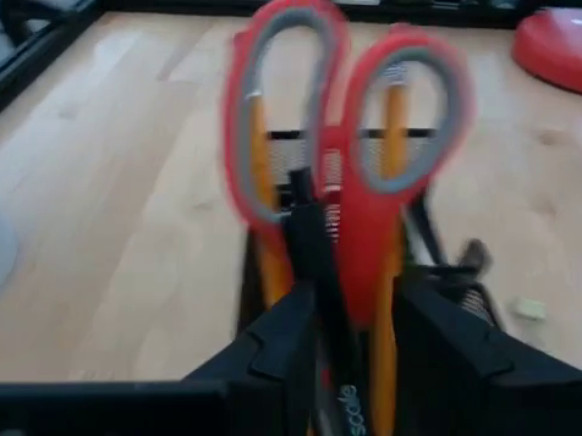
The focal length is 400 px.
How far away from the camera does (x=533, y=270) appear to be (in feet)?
0.749

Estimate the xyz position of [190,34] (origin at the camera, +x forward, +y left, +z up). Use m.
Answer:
(0.441, 0.110, 0.201)

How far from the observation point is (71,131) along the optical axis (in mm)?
328

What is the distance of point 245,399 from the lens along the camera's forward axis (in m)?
0.040

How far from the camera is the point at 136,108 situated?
34.8 cm

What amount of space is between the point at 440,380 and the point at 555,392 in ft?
0.105

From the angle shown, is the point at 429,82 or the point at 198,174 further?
the point at 429,82

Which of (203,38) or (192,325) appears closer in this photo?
(192,325)

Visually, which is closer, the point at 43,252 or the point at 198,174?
the point at 43,252

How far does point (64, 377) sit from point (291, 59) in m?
0.334

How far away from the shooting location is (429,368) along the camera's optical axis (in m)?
0.076

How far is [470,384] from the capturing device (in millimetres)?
59

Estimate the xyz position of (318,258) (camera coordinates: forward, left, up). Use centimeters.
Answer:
(9.7, -0.7, -1.0)

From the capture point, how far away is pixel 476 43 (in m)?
0.425

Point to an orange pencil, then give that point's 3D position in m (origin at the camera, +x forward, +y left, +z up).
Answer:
[268,243], at (0.104, 0.006, -0.007)

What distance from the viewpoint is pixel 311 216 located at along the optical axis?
0.098 meters

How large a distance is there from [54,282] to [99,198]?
0.221 feet

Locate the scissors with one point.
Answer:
(340, 193)

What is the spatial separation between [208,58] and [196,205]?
0.674ft
